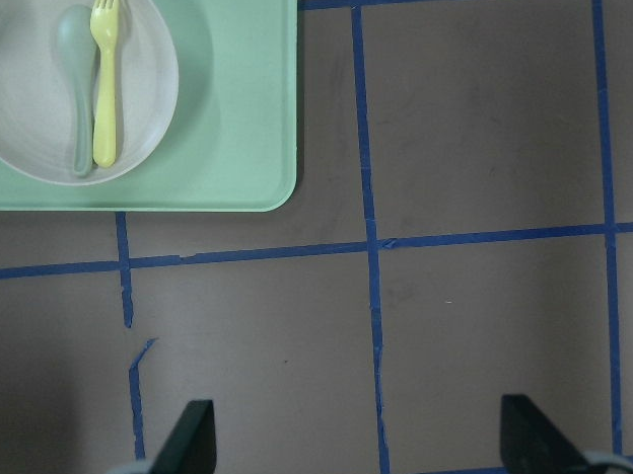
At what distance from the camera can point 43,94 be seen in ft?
1.494

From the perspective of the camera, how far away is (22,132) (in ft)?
1.499

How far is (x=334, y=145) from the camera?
0.465 metres

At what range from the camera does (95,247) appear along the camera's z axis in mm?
465

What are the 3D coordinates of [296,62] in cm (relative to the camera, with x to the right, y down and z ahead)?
(-1.9, -16.9, 45.7)

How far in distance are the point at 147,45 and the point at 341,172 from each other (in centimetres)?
22.3

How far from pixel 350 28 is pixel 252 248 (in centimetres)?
23.6

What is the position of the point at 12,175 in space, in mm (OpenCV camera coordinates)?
(-296, -60, 459)

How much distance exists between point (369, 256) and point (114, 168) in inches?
10.34

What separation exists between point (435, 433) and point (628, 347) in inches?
8.58

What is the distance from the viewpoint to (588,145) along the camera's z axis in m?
0.469

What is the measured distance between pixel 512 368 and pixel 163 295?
0.361 m

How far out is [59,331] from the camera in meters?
0.469

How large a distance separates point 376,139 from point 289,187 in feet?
0.325

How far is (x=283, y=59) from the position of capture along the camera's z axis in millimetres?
459

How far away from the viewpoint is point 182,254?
1.534 ft

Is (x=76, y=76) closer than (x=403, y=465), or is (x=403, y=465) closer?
(x=76, y=76)

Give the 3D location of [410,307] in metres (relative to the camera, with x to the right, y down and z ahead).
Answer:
(0.095, 0.071, 0.475)

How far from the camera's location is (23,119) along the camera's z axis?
0.456 meters
